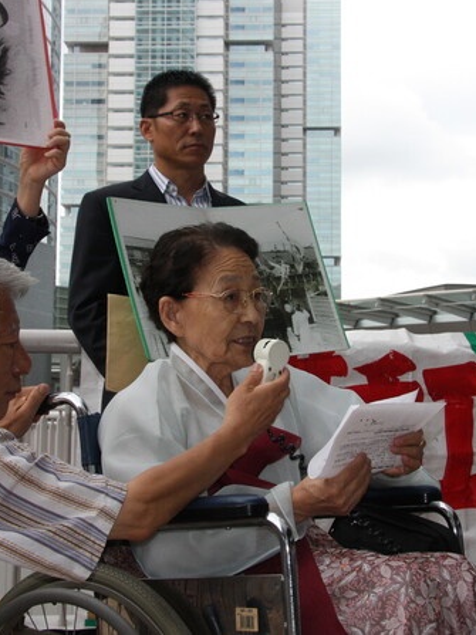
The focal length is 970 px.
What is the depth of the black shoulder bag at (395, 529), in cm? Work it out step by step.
Edges: (331, 526), (459, 544)
Actual size ≈ 29.0 cm
Size in the image = √((459 − 331)² + (544 − 526)²) = 129 px
Distance = focal length × actual size / size in the image = 970 × 29.0 / 129 = 218.1 cm
